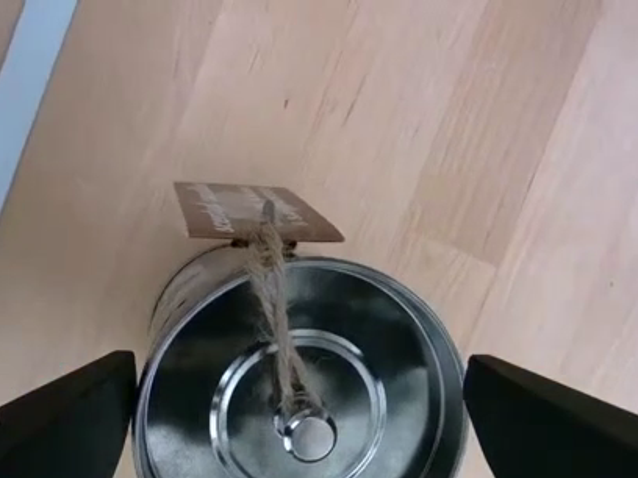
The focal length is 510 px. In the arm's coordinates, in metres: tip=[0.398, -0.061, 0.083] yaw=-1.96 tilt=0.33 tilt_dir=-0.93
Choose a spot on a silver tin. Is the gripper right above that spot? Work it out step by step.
Silver tin: pixel (293, 414)
Where the gripper would land: (293, 370)
Error right in the image: about -0.001 m
Error up in the image: about -0.009 m
Image right, in the arm's axes = (cos(yaw), sin(yaw)) = (cos(-1.96), sin(-1.96)) = (-0.379, -0.925)
Image up, in the arm's axes = (-sin(yaw), cos(yaw)) = (0.925, -0.379)
Move = error right * image right + error up * image up = -0.001 * (-0.379, -0.925) + (-0.009) * (0.925, -0.379) = (-0.008, 0.004) m
New position = tip + move = (0.398, -0.061) + (-0.008, 0.004) = (0.390, -0.057) m
Distance to move = sqrt((-0.008)^2 + 0.004^2) = 0.009 m
Lined up (within 0.02 m)? 0.009 < 0.02, so yes
